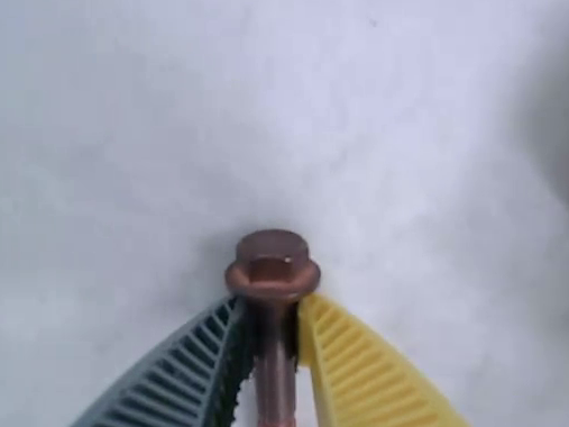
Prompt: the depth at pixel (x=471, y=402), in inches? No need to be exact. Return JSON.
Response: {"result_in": 6}

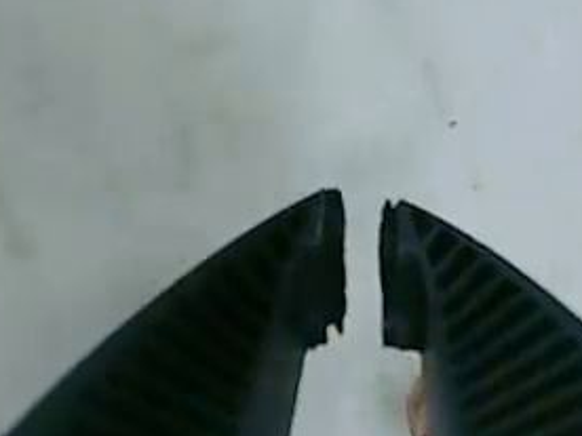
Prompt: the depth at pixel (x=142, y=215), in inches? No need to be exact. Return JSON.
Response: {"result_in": 7}

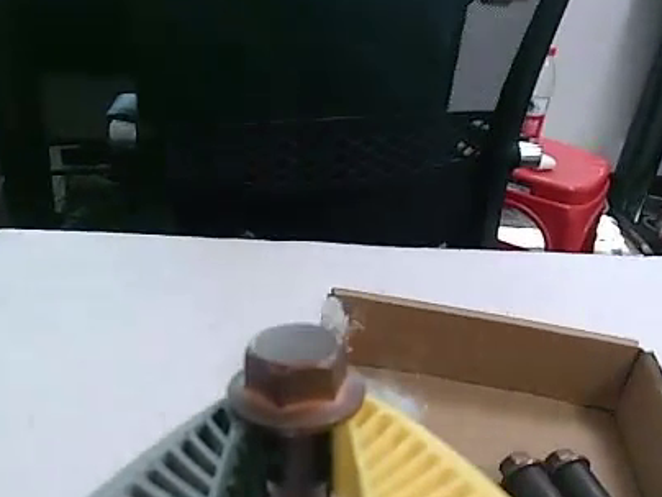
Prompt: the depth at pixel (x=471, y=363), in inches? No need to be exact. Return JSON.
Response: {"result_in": 14}

